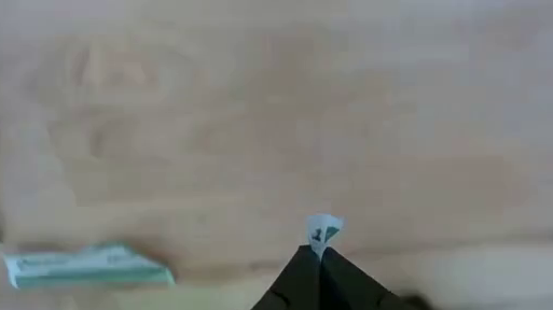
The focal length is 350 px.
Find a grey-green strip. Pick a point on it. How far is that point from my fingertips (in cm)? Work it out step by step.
Where the fingertips would meet: pixel (314, 258), depth ~ 11.0 cm
Grey-green strip: pixel (86, 265), depth ~ 18.8 cm
Forward = object depth - fingertip depth = 18.8 - 11.0 = 7.8 cm
Right of the fingertips ~ -11.6 cm
Down from the fingertips ~ 1.8 cm
Distance = sqrt(forward**2 + right**2 + down**2) = sqrt(7.8**2 + (-11.6)**2 + 1.8**2) = 14.1 cm
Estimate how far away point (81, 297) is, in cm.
20.4
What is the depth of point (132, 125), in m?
0.158
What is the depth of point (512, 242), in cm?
19.0
